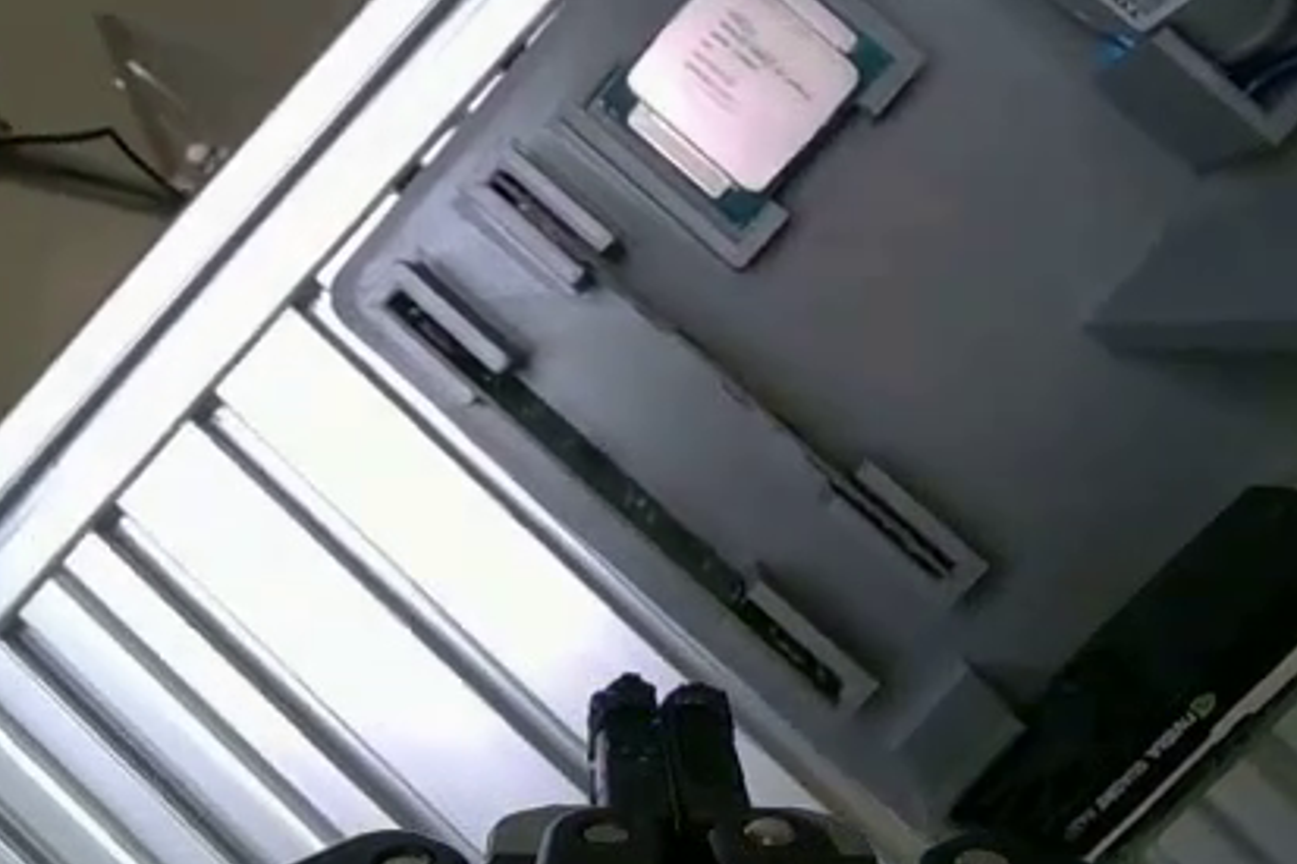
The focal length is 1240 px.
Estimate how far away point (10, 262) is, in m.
1.218
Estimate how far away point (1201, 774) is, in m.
0.216
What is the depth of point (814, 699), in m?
0.273
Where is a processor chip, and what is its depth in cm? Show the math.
Pixel: (745, 76)
Opposite edges: (675, 20), (811, 141)
Size in pixels = √((811 - 675)² + (141 - 20)²) = 182 px
Real size ≈ 4.1 cm
Distance = focal length × real size / size in pixels = 1240 × 4.1 / 182 = 27.9 cm
